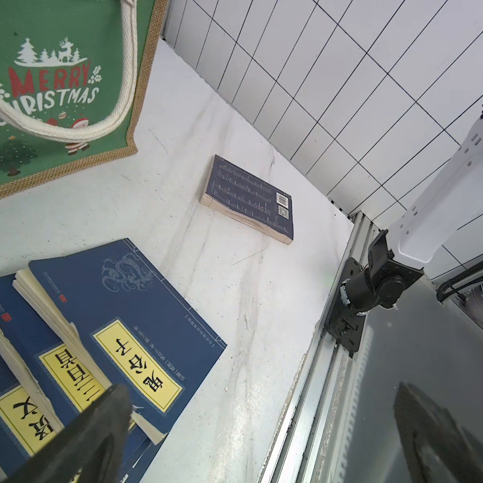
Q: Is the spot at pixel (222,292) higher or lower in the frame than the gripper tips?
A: In the frame, the spot at pixel (222,292) appears higher than the gripper tips.
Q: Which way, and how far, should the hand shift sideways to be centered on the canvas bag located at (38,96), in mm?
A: Around 206 millimetres to the left.
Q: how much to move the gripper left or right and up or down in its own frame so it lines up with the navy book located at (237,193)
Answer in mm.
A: Shift 36 millimetres to the left and 62 millimetres down.
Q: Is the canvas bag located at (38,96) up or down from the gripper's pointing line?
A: Go up.
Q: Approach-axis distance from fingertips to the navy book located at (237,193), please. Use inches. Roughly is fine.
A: 17 inches along the approach axis.
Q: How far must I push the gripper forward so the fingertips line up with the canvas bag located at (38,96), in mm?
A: Looks like 224 millimetres.
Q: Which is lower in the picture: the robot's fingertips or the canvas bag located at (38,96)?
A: In the picture, the robot's fingertips appear lower than the canvas bag located at (38,96).
